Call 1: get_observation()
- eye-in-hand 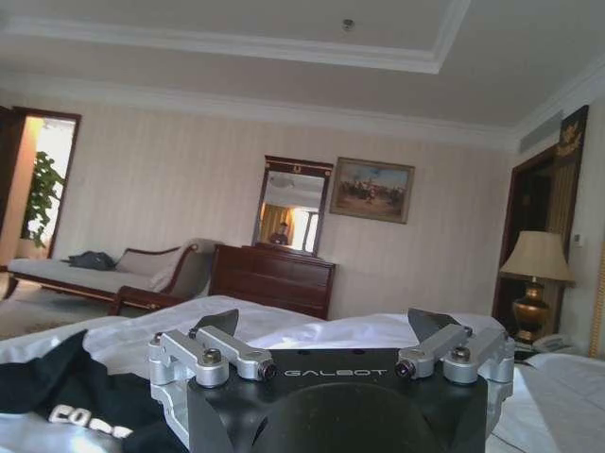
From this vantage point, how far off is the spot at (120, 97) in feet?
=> The camera depth at the spot at (120, 97) is 13.4 ft.
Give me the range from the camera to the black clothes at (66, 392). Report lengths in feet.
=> The black clothes at (66, 392) have a depth from the camera of 2.0 ft.
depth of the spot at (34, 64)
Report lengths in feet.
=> Measured from the camera, the spot at (34, 64) is 12.8 ft away.
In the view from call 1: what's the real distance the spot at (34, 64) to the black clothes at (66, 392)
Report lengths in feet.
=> Taking depth into account, the spot at (34, 64) and the black clothes at (66, 392) are 15.0 ft apart.
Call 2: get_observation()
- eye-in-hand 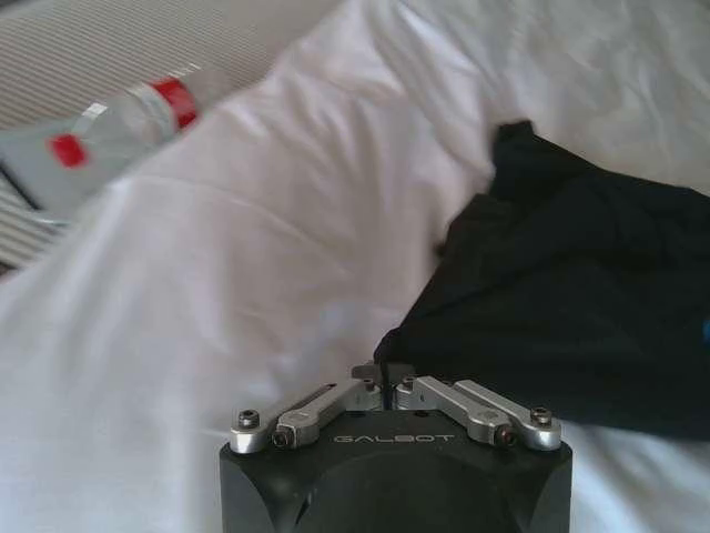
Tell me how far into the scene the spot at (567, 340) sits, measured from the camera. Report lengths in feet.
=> The distance from the camera to the spot at (567, 340) is 0.9 ft.
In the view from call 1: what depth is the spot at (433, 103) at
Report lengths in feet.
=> The spot at (433, 103) is at a depth of 10.8 ft.
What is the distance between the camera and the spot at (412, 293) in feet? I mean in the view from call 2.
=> The distance between the lens and the spot at (412, 293) is 0.8 ft.
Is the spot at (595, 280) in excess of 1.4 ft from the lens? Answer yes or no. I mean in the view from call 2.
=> No
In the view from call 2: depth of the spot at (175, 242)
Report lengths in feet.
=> The estimated depth of the spot at (175, 242) from the camera is 0.7 ft.
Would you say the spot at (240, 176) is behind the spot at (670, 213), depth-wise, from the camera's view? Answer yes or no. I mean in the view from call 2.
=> No
